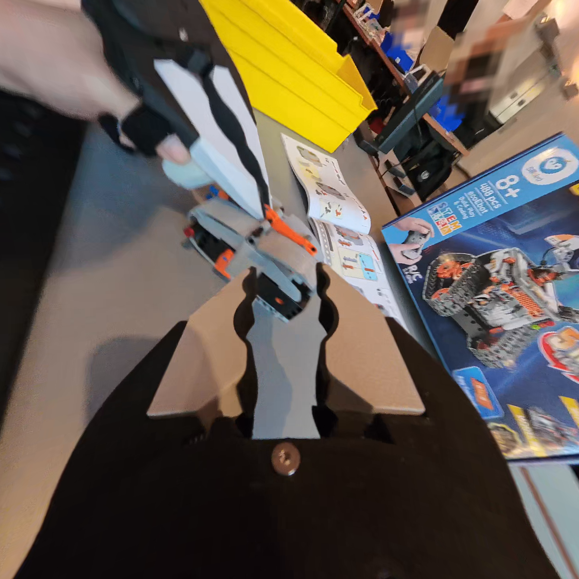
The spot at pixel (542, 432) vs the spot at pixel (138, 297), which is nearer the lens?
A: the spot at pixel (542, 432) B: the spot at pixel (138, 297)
B
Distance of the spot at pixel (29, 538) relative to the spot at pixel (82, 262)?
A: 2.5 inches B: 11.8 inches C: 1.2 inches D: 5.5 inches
D
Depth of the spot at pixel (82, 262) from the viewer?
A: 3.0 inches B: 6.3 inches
B
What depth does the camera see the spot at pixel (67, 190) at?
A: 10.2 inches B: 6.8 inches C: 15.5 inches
B
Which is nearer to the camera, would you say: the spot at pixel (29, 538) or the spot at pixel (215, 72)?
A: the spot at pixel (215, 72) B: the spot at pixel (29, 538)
B
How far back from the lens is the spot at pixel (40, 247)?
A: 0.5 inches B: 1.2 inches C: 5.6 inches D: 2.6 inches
C
